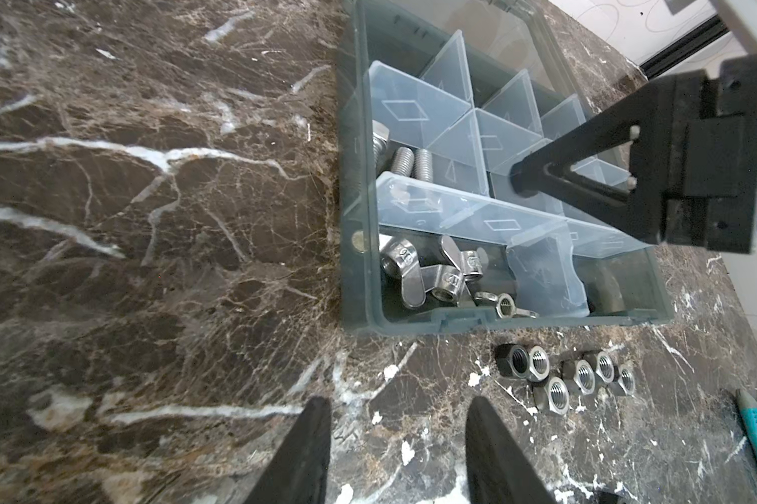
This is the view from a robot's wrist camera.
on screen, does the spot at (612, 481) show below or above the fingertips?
Below
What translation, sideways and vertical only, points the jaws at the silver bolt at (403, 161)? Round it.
Right 1 cm, up 2 cm
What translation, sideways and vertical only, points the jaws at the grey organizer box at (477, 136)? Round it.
Right 5 cm, up 4 cm
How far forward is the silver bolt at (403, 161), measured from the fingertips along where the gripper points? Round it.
16 cm
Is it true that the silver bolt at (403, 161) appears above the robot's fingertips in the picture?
Yes
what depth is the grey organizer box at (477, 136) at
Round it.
21 cm
